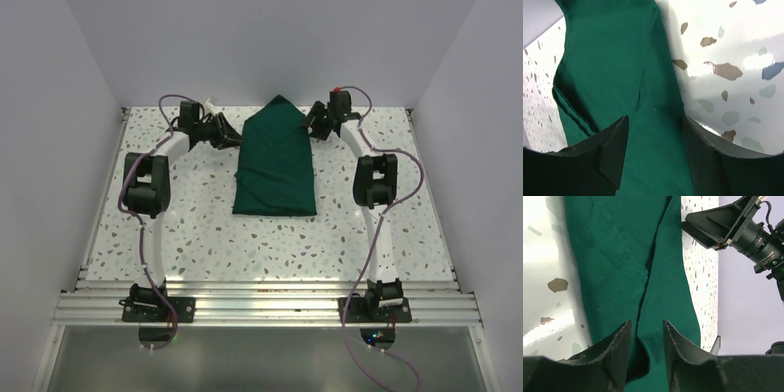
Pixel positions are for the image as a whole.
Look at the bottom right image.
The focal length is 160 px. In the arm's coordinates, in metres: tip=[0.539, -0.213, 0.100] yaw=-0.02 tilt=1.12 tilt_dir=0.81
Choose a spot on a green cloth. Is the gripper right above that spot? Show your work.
Green cloth: at (625, 257)
Spot straight below the gripper: (606, 313)
Gap right in the image ≈ 0.034 m
Gap up in the image ≈ 0.066 m
Image right, in the arm's axes = (cos(yaw), sin(yaw)) = (cos(-0.02), sin(-0.02)) = (1.000, -0.020)
Image up, in the arm's axes = (-sin(yaw), cos(yaw)) = (0.020, 1.000)
Move = gap right × image right + gap up × image up = 0.034 × (1.000, -0.020) + 0.066 × (0.020, 1.000) = (0.035, 0.065) m
Goal = tip + move = (0.539, -0.213) + (0.035, 0.065) = (0.574, -0.148) m
Distance to move = √(0.035² + 0.065²) = 0.074 m
Lined up (within 0.02 m)? 0.074 ≥ 0.02, so no
